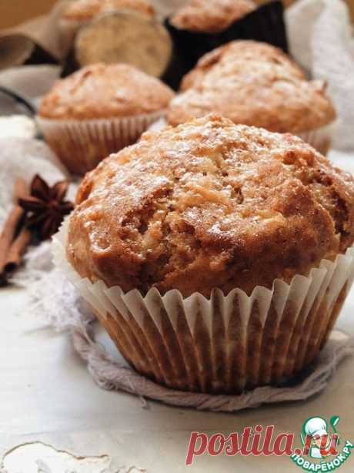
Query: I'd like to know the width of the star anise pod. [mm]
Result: Something like 25 millimeters.
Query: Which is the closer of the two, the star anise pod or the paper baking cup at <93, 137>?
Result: The star anise pod is closer to the camera.
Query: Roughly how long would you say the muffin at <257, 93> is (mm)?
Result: Roughly 73 millimeters.
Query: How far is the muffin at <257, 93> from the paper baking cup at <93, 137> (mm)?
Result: The distance is about 96 millimeters.
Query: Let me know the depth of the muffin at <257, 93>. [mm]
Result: 431 millimeters, roughly.
